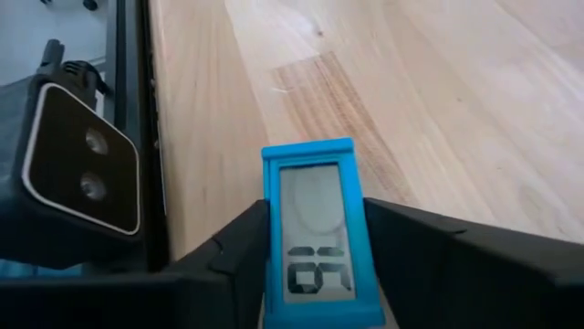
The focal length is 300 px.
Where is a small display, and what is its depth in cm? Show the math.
Location: (317, 263)
Edges: (312, 166), (319, 301)
Apparent span = √((319 − 312)² + (301 − 166)²) = 135 px
Real span ≈ 4.5 cm
Depth = focal length × real span / apparent span = 300 × 4.5 / 135 = 10.0 cm
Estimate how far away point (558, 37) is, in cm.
13.5
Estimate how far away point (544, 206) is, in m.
0.102
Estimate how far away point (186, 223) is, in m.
0.118
